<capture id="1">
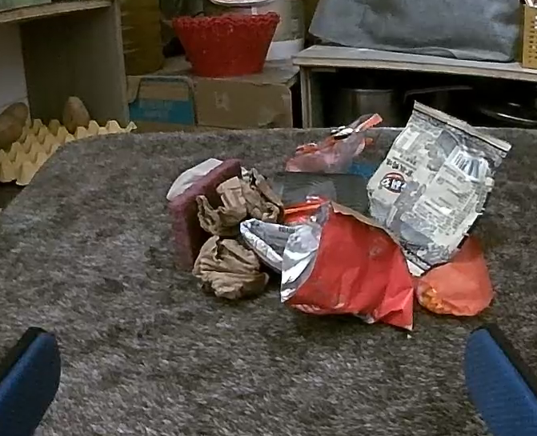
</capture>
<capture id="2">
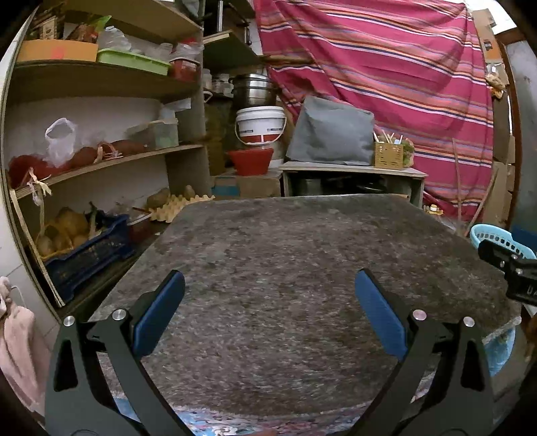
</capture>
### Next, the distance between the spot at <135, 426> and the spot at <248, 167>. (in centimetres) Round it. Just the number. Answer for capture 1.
35

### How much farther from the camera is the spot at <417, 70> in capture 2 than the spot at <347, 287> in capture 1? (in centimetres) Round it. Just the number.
58

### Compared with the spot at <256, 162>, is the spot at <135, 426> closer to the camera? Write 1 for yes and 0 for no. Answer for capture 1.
1

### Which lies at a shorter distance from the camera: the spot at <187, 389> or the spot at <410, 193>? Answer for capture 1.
spot at <187, 389>

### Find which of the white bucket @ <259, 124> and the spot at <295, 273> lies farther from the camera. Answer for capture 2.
white bucket @ <259, 124>

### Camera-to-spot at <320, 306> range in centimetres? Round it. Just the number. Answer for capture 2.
24

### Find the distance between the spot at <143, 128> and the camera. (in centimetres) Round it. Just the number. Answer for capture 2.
65

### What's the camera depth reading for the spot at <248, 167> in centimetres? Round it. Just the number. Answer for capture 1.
54

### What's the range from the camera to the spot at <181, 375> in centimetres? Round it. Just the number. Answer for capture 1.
26

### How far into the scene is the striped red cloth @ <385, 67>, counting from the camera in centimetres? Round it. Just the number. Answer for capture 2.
93

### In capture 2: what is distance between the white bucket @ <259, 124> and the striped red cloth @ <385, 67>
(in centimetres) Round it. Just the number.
94

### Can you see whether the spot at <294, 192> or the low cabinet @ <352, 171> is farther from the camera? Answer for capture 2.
spot at <294, 192>

